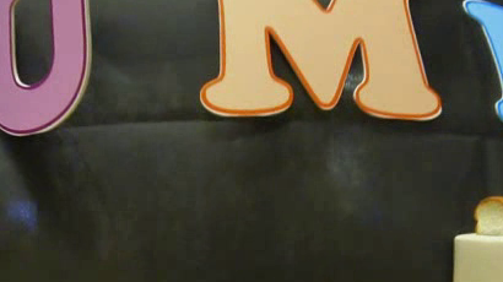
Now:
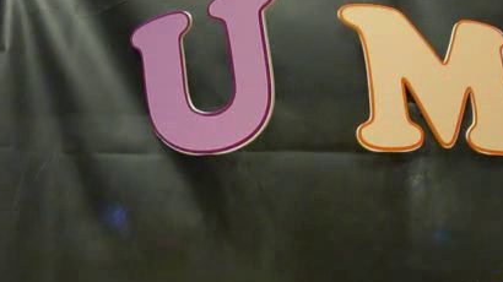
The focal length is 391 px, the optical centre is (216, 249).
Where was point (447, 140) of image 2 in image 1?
[326, 100]
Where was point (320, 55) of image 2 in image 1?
[169, 11]
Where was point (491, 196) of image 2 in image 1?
[389, 170]
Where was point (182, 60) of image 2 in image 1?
[11, 30]
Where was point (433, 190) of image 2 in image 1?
[309, 163]
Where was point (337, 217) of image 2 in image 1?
[183, 201]
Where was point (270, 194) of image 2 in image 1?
[102, 176]
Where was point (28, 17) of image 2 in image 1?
out of view
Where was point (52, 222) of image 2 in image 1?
out of view
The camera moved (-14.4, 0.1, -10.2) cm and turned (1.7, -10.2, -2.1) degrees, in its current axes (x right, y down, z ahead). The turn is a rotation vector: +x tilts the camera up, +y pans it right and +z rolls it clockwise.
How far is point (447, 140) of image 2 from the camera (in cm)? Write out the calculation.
Match in image 1: (326, 100)
Lens distortion: too large to triangulate
Depth by eye ≈ 54.0 cm
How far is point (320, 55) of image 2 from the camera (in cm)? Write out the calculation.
Match in image 1: (169, 11)
Lens distortion: too large to triangulate
Depth by eye ≈ 57.3 cm
